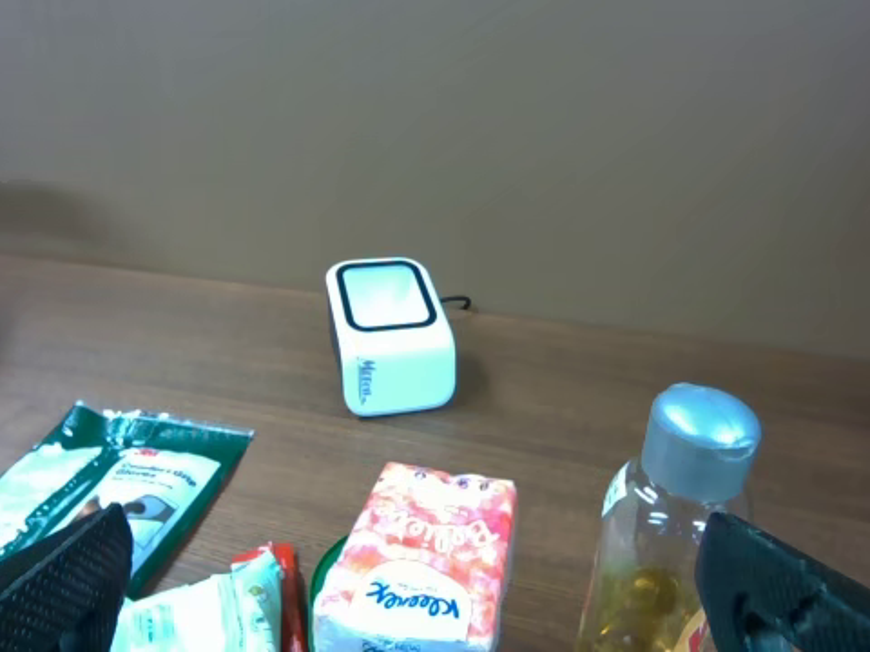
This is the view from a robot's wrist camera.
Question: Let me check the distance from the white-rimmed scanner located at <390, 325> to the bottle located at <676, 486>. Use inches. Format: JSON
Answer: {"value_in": 11.8}

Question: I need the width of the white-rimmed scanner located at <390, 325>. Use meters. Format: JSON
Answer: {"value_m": 0.091}

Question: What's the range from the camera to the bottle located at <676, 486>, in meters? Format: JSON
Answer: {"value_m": 0.177}

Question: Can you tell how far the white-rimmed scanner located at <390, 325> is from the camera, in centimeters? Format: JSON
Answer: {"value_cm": 45.5}

